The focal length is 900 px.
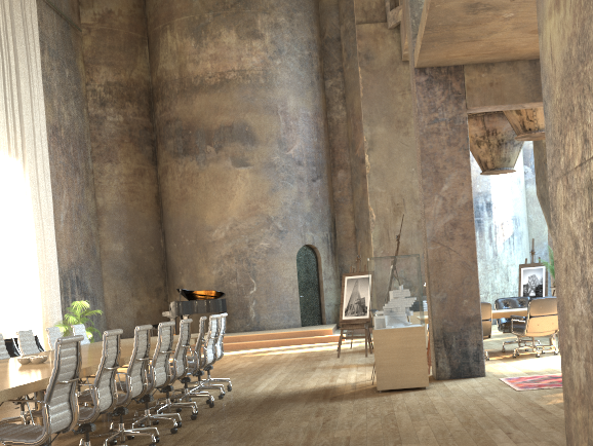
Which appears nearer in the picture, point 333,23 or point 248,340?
point 248,340

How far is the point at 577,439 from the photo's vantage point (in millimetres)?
4183

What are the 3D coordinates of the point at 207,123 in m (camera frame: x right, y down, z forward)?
(-2.38, -2.65, 25.22)

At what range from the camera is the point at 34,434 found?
5615 millimetres

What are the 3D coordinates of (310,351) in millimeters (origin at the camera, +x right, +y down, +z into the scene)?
(285, 2702, 18821)

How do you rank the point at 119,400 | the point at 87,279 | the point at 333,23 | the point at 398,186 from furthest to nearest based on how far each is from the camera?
1. the point at 333,23
2. the point at 87,279
3. the point at 398,186
4. the point at 119,400

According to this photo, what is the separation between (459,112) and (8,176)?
36.1ft

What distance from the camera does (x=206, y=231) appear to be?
2508 cm

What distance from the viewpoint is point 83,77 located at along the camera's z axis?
25.5m

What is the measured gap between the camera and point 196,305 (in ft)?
76.5

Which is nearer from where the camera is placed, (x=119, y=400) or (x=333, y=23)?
(x=119, y=400)

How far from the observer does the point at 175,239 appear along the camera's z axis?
1017 inches

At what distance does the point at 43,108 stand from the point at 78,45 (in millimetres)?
4346

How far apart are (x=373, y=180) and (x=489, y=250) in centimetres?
754

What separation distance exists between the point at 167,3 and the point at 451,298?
17357 millimetres

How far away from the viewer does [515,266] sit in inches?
983

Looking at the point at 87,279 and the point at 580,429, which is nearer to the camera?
the point at 580,429

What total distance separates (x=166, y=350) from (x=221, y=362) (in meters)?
9.35

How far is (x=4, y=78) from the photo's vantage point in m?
19.3

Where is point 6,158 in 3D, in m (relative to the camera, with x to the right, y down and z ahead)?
(-5.81, -1.25, 18.97)

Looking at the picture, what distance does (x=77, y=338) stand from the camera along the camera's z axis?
5.78 meters

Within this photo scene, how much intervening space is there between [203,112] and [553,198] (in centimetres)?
2136

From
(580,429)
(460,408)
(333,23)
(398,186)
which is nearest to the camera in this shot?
(580,429)
